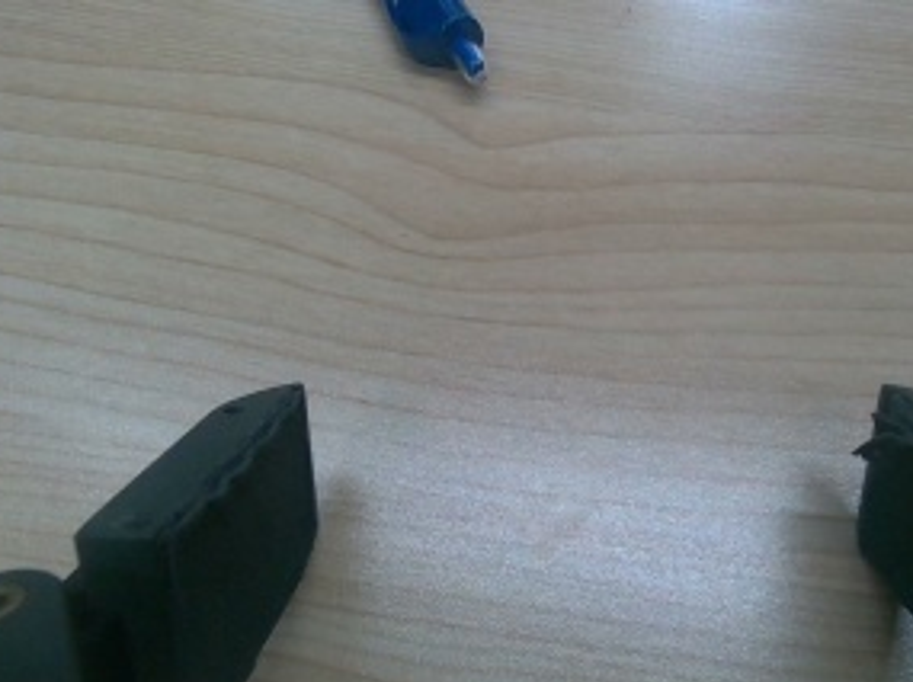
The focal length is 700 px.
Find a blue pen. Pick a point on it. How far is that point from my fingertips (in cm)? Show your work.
Where the fingertips would meet: pixel (582, 424), depth ≈ 11.2 cm
Blue pen: pixel (440, 33), depth ≈ 14.7 cm
Forward = object depth − fingertip depth = 14.7 − 11.2 = 3.5 cm
Right of the fingertips ≈ -2.7 cm
Down from the fingertips ≈ -8.1 cm
Distance = √(forward² + right² + down²) = √(3.5² + (-2.7)² + (-8.1)²) = 9.2 cm
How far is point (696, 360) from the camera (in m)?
0.119
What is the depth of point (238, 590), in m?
0.071
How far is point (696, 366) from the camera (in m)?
0.118
